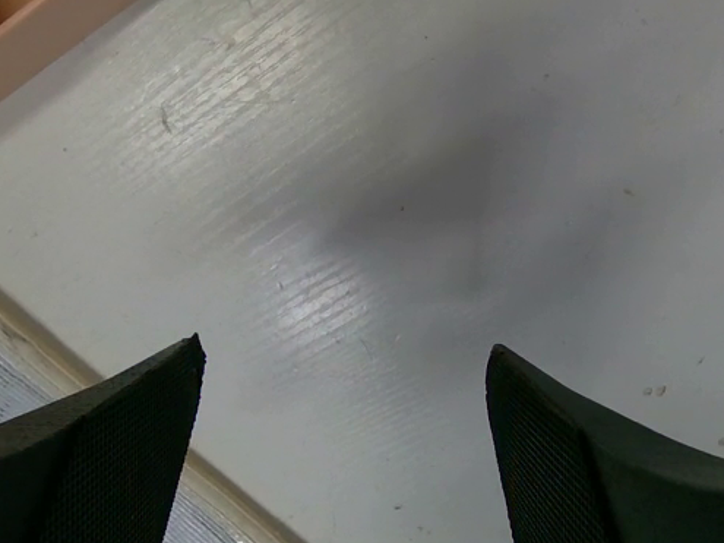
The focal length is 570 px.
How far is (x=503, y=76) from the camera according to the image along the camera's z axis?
191 millimetres

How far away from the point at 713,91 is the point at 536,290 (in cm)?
8.8

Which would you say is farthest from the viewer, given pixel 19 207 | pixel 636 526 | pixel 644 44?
pixel 19 207

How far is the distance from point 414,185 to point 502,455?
10.4 centimetres

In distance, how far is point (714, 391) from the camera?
227 millimetres

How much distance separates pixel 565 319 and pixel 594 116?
7.5 centimetres

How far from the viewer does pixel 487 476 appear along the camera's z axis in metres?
0.242

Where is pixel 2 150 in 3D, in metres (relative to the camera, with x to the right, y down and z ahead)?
(-0.127, -0.043, 0.202)

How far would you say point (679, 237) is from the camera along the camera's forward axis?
0.207m

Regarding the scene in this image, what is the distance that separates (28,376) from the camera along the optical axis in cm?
22.2

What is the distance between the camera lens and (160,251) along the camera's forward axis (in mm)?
213

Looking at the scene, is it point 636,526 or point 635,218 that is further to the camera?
point 635,218

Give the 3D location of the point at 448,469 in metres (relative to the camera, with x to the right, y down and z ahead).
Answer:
(0.037, 0.084, 0.242)

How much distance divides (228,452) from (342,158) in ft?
0.437

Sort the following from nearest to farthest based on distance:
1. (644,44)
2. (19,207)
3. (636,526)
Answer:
(636,526), (644,44), (19,207)

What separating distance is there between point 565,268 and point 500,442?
100 mm

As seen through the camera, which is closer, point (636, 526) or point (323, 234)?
point (636, 526)

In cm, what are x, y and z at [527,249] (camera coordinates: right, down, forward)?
(6.1, -0.8, 21.0)

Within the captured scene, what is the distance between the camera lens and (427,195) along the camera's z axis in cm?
20.4

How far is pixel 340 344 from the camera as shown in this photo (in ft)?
0.734

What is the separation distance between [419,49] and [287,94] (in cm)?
4.6

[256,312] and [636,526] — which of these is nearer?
[636,526]

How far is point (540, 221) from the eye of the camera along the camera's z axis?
0.676 feet
